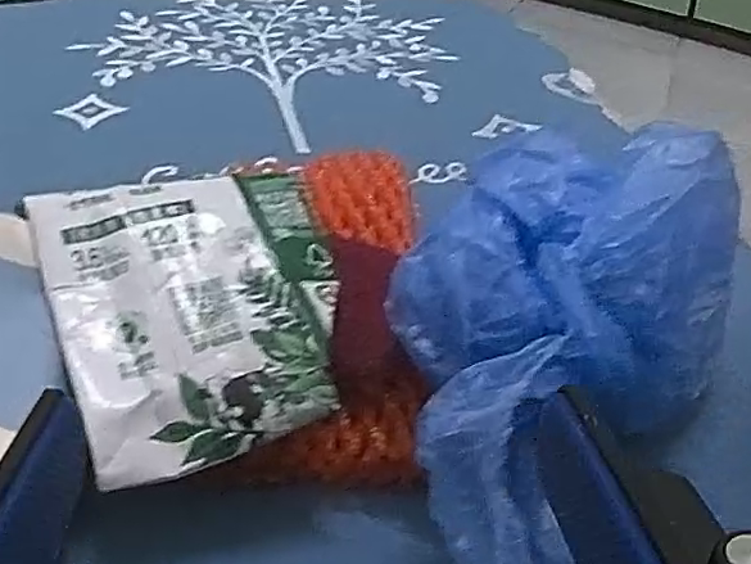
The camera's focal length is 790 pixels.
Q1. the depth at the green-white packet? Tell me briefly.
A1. Roughly 17.4 cm from the viewpoint.

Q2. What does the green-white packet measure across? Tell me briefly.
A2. 6.4 cm wide.

